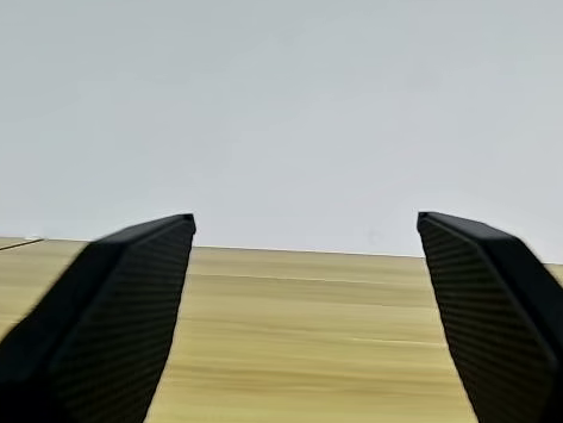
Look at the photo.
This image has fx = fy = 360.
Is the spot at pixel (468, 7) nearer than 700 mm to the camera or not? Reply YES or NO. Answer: YES.
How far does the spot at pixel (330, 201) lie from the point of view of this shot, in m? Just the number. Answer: 0.606
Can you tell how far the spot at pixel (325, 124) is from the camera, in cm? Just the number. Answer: 57.3
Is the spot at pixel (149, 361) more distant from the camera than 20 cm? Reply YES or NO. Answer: NO.
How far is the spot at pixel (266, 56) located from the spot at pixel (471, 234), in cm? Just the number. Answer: 54.2
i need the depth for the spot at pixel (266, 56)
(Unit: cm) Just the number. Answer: 55.4
